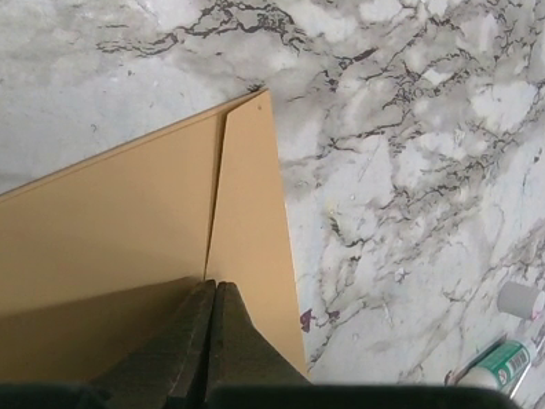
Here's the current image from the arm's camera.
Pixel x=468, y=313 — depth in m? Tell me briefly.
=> Pixel x=468, y=313 lies at roughly 0.306 meters from the camera.
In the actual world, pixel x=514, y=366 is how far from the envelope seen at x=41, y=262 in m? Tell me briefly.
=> The straight-line distance between pixel x=514, y=366 and the envelope seen at x=41, y=262 is 0.304 meters.
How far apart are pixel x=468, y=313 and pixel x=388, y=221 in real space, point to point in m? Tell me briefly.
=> Pixel x=468, y=313 and pixel x=388, y=221 sit about 0.119 meters from each other.
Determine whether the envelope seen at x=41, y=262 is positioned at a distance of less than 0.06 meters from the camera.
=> no
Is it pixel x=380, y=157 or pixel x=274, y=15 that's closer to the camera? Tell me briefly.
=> Comparing how far pixel x=380, y=157 and pixel x=274, y=15 are from the camera, the nearer is pixel x=274, y=15.
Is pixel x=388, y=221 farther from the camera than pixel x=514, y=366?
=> no
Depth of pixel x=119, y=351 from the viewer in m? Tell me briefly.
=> From where the picture was taken, pixel x=119, y=351 is about 0.135 meters away.
